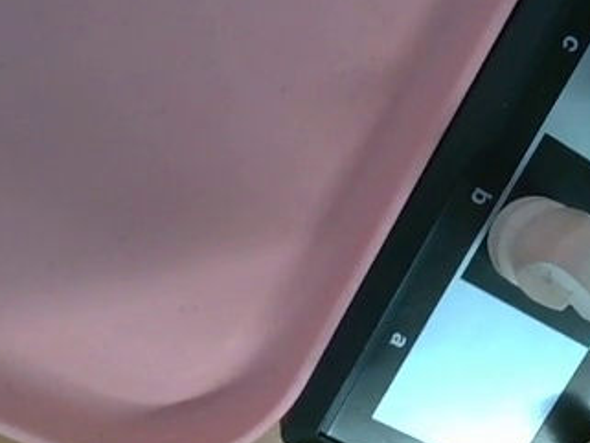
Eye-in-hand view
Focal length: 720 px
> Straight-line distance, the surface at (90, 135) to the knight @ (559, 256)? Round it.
about 0.09 metres
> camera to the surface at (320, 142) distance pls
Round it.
about 0.14 metres
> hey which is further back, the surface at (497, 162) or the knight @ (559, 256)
the surface at (497, 162)
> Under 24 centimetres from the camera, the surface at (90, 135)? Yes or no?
yes
